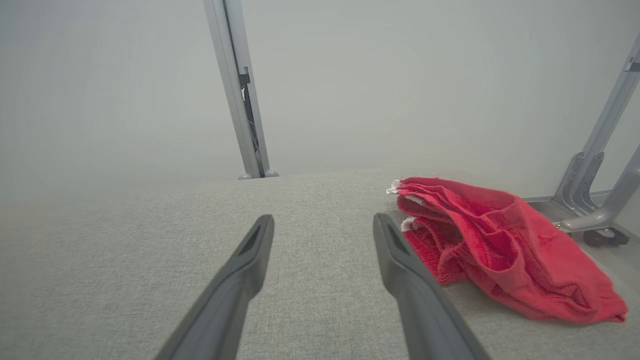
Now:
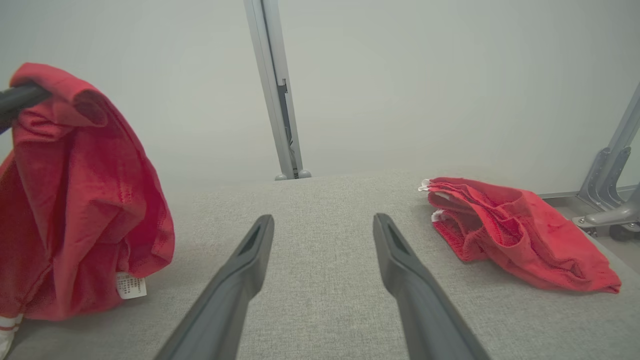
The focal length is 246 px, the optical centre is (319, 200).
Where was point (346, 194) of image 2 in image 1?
[305, 197]
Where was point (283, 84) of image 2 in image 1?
[245, 73]
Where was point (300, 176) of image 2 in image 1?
[267, 175]
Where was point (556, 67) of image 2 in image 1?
[533, 67]
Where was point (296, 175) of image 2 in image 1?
[262, 174]
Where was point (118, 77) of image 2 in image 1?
[53, 59]
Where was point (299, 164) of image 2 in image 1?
[265, 162]
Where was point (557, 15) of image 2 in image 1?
[536, 12]
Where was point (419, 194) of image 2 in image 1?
[388, 198]
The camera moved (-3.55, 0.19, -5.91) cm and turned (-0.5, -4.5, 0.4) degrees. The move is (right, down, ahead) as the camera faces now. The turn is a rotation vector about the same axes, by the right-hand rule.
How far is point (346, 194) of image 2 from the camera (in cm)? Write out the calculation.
Match in image 1: (305, 197)
Lens distortion: small
Without the rotation = (305, 197) rotated by (0.5, 4.5, -0.4) degrees = (324, 195)
Shift in x = 324 - 346 = -22 px
Pixels from centre = 324 - 319 = 5 px
Depth = (focal length * move right - pixels from centre * move ahead) / shift = (246 * (-3.55) - 5 * (-5.91)) / (-22) = (-873.3 - (-29.55)) / (-22) = -843.75 / (-22) = 38.4 cm
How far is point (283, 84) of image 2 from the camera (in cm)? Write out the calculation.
Match in image 1: (245, 73)
Lens distortion: small
Without the rotation = (245, 73) rotated by (0.5, 4.5, -0.4) degrees = (264, 73)
Shift in x = 264 - 283 = -19 px
Pixels from centre = 264 - 319 = -55 px
Depth = (focal length * move right - pixels from centre * move ahead) / shift = (246 * (-3.55) - (-55) * (-5.91)) / (-19) = (-873.3 - 325.05) / (-19) = -1198.35 / (-19) = 63.1 cm
